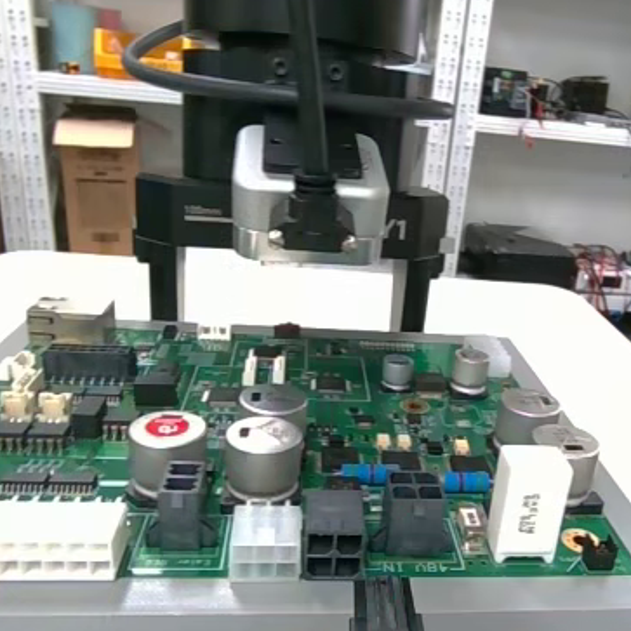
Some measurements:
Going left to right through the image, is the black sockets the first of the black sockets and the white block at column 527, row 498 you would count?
yes

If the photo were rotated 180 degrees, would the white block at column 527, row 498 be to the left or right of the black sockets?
left

